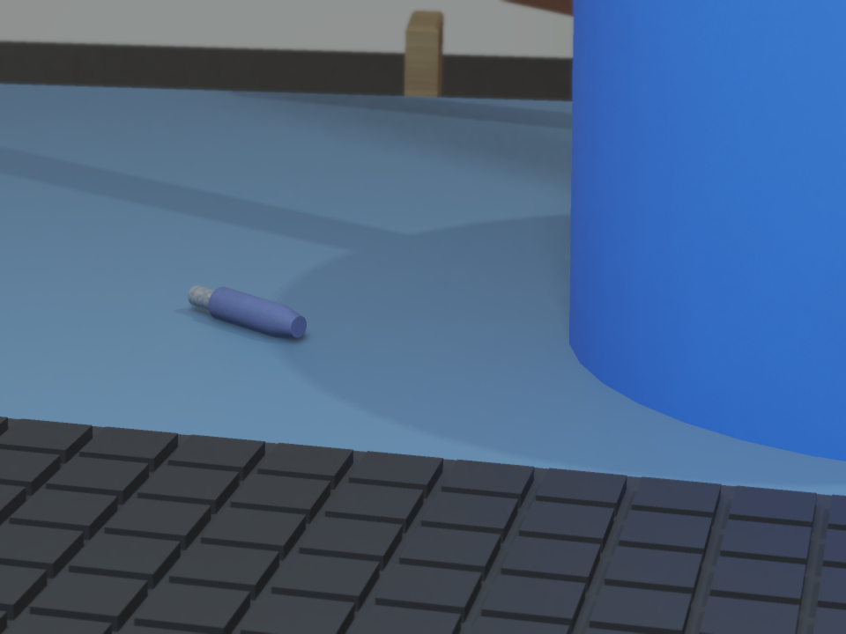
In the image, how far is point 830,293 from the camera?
522 mm

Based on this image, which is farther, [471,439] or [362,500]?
[471,439]

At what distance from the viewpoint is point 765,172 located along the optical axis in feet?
1.715

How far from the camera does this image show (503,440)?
0.541 metres

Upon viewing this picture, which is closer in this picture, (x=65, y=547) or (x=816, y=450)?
(x=65, y=547)

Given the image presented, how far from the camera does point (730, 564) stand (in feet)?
1.404

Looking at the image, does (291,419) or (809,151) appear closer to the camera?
(809,151)

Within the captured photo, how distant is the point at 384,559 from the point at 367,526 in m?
0.014

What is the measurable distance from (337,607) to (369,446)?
0.429 ft

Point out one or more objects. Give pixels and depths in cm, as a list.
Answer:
- plug (249, 312): 61.4 cm

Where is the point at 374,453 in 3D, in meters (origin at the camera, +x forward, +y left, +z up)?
(0.481, 0.010, -0.028)

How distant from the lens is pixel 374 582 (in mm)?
423

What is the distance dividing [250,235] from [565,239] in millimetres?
97

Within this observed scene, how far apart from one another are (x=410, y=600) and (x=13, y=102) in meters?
0.531

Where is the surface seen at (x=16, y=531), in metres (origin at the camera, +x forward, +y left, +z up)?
(0.437, 0.076, -0.040)

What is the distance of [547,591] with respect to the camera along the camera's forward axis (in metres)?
0.415

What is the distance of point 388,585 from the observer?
416mm

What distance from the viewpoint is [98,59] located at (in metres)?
5.125
